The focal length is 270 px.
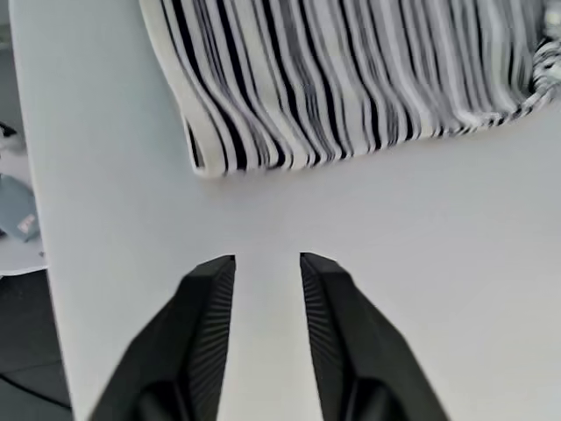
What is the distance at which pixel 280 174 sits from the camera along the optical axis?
0.540ft

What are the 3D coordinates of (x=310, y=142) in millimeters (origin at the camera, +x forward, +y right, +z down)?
(162, 20, -53)

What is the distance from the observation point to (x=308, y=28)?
149 mm

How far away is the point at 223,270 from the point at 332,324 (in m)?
0.037

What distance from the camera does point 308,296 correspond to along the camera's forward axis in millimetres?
84

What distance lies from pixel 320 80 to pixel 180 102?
81mm

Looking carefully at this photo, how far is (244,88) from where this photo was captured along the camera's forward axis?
0.487ft

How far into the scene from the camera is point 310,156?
0.164 metres

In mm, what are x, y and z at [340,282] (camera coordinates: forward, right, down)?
(72, 17, 15)

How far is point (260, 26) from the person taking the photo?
0.469 feet

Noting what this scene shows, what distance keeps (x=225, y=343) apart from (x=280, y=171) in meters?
0.110

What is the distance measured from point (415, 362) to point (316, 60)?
0.158 metres

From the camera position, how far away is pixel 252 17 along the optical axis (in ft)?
0.463

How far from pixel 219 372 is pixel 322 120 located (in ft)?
0.473

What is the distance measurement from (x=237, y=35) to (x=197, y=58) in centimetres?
2.5

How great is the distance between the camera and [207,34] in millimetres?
139

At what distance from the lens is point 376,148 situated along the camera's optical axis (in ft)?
0.574

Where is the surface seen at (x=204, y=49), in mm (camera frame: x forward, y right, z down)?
(141, -38, -95)
